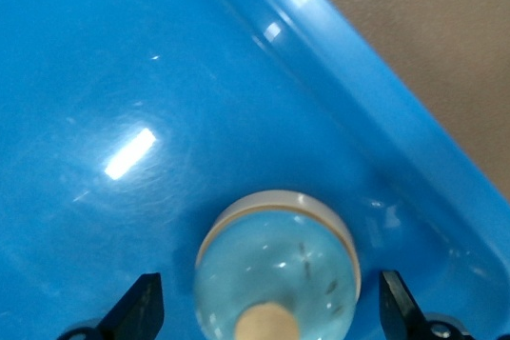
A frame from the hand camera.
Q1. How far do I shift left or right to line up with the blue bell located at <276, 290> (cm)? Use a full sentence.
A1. The off-center distance of the blue bell located at <276, 290> from the gripper centerline is 0.4 cm to the right.

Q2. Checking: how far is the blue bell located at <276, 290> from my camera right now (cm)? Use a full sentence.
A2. Measured from the camera, the blue bell located at <276, 290> is 11.6 cm away.

